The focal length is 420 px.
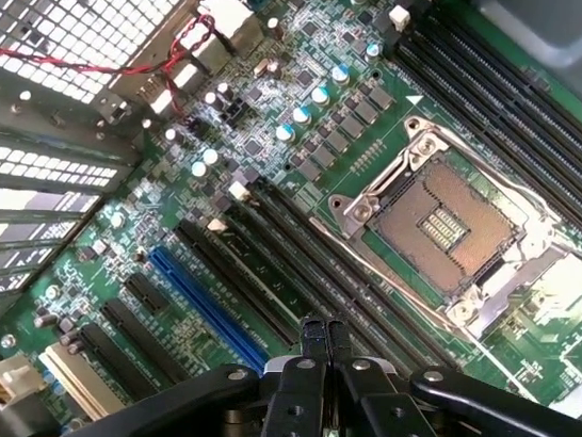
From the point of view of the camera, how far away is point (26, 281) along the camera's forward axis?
0.790 ft

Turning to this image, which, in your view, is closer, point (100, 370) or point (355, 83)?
point (355, 83)

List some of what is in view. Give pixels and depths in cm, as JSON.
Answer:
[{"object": "motherboard", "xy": [304, 114], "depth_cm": 21.4}, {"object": "empty processor socket", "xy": [442, 222], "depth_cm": 21.2}]

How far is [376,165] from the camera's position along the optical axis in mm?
217

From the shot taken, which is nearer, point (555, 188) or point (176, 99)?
point (555, 188)

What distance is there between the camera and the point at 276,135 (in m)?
0.225

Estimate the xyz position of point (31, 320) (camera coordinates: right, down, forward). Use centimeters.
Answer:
(-15.4, 6.0, 24.8)

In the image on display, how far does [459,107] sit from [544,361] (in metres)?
0.132

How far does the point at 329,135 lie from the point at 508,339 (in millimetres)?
136

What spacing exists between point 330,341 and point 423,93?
141mm

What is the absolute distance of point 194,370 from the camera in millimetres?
232

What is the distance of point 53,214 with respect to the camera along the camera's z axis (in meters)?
0.213

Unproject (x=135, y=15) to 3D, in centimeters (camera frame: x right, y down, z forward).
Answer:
(-6.7, -8.8, 18.1)

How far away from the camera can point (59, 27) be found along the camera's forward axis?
0.511 ft

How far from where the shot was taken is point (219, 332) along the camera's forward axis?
21.9 cm

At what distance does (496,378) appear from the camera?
0.678ft

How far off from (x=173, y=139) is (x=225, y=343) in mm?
114
